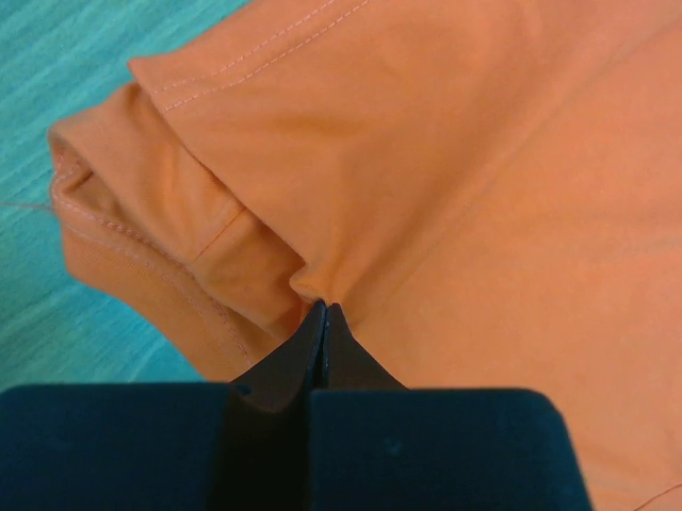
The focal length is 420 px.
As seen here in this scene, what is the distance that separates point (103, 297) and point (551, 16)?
0.694ft

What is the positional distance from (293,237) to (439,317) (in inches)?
2.98

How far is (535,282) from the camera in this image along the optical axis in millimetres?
188

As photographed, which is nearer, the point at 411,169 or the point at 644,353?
the point at 411,169

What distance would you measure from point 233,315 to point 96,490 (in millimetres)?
146

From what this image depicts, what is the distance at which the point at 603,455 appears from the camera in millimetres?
211

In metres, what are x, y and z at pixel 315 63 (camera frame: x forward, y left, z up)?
(0.153, 0.010, 0.073)

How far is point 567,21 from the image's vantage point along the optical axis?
0.531 feet

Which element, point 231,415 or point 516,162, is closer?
point 231,415

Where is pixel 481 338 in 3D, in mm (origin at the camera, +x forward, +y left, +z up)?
(188, -62, -35)

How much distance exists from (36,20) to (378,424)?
195mm

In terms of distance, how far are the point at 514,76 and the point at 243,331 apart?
0.150 m

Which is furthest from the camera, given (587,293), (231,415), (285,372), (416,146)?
(587,293)

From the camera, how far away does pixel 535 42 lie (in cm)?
16.1

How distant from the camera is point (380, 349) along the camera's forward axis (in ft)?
0.595

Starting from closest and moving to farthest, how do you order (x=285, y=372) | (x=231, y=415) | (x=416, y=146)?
(x=231, y=415) < (x=285, y=372) < (x=416, y=146)

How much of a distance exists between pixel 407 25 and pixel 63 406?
163mm

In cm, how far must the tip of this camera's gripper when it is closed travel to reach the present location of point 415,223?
5.0

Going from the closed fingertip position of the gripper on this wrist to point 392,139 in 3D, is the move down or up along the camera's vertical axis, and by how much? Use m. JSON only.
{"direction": "up", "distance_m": 0.064}

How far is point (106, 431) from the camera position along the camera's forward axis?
0.104 ft

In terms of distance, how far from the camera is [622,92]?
0.580ft

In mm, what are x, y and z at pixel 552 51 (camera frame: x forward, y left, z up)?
(163, -82, 83)

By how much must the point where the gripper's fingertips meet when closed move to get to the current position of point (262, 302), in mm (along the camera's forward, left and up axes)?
(16, 26, 0)

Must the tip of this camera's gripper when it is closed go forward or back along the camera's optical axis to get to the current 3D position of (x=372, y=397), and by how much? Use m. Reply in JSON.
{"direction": "back", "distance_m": 0.116}

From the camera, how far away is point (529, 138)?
6.77 inches

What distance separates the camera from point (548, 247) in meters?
0.186

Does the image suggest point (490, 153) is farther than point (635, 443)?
No
